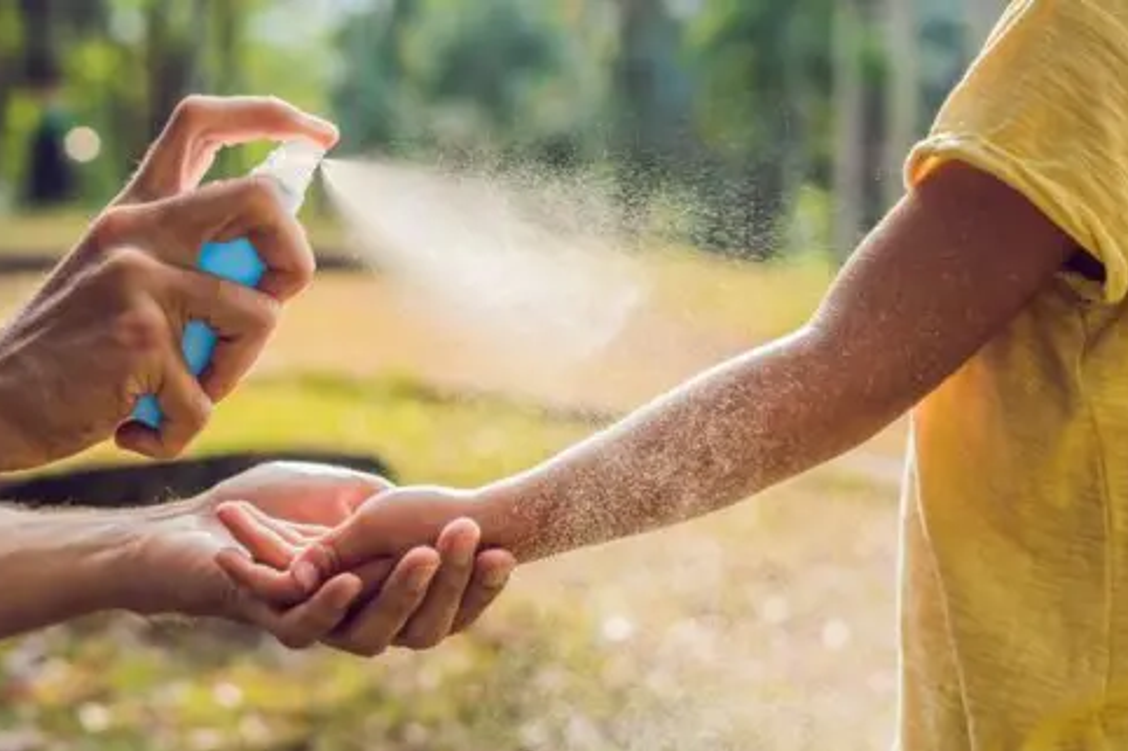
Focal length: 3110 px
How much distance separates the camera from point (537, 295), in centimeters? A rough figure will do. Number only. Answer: 162
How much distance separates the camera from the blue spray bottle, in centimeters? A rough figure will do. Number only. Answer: 128
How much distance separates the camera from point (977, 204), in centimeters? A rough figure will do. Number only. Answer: 122
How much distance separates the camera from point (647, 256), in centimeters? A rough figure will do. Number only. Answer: 160
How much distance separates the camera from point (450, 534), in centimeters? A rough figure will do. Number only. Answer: 131
